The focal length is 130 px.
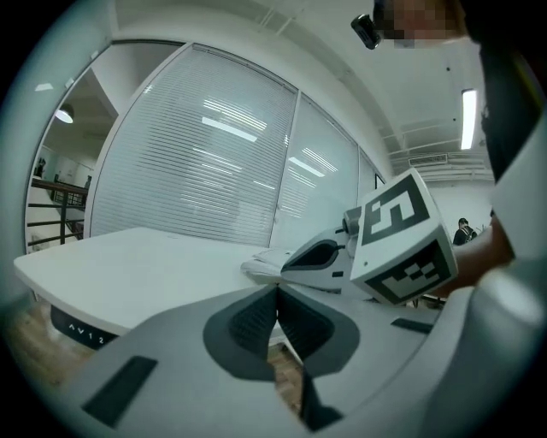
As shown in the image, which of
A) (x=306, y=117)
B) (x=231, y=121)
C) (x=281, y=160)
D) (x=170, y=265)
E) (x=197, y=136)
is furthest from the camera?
(x=306, y=117)

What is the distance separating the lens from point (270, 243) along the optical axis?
0.837 metres

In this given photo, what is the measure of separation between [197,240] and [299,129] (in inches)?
43.70

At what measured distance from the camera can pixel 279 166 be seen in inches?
34.13

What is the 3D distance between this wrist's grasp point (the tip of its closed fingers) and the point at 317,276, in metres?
0.057

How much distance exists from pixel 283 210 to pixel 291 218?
91 millimetres

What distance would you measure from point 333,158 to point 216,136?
3.550ft

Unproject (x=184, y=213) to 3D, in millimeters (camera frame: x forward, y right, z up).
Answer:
(598, -468, 27)

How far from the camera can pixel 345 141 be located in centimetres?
129.9

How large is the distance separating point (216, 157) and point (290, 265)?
72.9cm

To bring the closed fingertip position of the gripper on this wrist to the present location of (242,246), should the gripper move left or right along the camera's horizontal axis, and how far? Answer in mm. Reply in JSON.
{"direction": "left", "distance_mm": 172}

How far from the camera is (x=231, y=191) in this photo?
719 mm

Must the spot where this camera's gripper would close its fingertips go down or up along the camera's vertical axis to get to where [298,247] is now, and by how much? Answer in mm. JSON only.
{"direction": "down", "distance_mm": 169}

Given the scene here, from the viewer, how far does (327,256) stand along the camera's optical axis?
172mm

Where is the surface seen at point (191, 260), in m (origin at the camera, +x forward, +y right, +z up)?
(0.316, -0.231, -0.117)

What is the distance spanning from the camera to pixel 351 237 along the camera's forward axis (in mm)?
123

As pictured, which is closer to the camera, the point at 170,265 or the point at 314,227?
the point at 170,265

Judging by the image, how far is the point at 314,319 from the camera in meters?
0.060

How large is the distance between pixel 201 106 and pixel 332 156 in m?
1.194

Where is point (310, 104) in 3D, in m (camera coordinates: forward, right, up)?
(1.025, 0.375, 1.151)

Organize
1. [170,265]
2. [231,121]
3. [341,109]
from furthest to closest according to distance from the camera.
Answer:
1. [341,109]
2. [231,121]
3. [170,265]

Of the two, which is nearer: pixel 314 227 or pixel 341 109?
pixel 314 227

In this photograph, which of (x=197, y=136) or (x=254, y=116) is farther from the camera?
(x=254, y=116)

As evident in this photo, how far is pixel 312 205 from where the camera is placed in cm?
102.5

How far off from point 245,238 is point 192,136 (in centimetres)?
68.0

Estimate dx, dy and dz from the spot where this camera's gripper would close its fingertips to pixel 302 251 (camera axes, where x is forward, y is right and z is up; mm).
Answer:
(86, 37, 2)

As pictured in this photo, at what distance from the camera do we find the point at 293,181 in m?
0.929
